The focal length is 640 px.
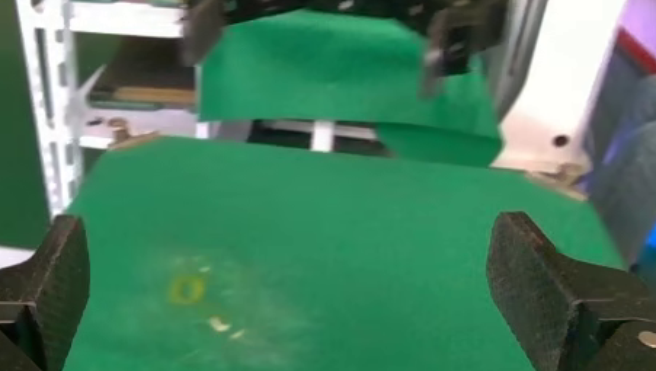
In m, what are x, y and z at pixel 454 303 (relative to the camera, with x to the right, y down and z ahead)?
(0.122, 0.117, 0.646)

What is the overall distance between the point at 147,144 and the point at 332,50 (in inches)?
31.99

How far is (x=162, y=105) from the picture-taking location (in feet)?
6.82

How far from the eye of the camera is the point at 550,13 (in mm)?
2181

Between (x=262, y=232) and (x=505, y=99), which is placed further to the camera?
(x=505, y=99)

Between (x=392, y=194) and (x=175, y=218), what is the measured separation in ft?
0.89

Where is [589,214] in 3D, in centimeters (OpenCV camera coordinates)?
(31.8, 3.6, 82.6)

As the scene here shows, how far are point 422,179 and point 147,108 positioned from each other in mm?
1451

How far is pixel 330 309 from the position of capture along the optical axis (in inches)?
24.01

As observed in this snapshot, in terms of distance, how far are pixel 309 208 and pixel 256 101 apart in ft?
2.87

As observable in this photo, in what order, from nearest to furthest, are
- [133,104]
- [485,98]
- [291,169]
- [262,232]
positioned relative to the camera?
1. [262,232]
2. [291,169]
3. [485,98]
4. [133,104]

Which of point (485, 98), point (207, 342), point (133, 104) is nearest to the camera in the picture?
point (207, 342)

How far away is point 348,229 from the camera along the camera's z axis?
725mm

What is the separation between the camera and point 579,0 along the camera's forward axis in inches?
84.86

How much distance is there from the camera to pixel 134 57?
2366 mm

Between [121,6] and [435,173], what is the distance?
1317 millimetres

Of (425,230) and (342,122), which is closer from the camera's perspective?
(425,230)

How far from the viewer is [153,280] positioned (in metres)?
0.61

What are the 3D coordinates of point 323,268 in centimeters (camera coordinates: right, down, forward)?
(-0.7, 8.6, 66.2)

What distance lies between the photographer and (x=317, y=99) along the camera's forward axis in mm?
1611

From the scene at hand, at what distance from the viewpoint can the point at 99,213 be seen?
68.7 centimetres

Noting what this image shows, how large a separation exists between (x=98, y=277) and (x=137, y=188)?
0.17m
